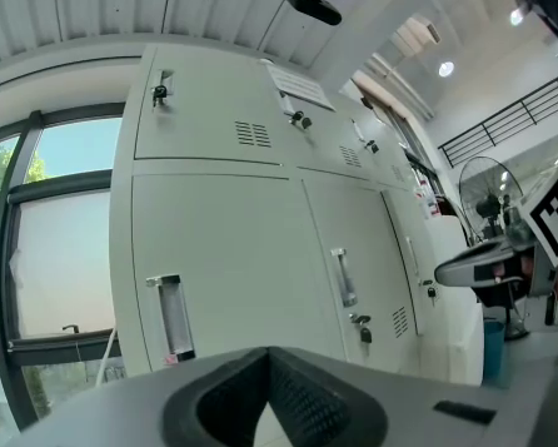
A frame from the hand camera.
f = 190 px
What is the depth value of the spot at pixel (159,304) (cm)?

18.0 cm

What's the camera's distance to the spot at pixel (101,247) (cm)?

71.1 cm

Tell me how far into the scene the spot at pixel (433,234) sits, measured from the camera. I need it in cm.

64.4 cm

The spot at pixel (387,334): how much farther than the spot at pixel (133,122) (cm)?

8.7 cm

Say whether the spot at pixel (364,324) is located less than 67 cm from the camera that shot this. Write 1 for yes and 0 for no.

1

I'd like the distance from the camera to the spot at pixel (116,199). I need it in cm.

20.0 cm

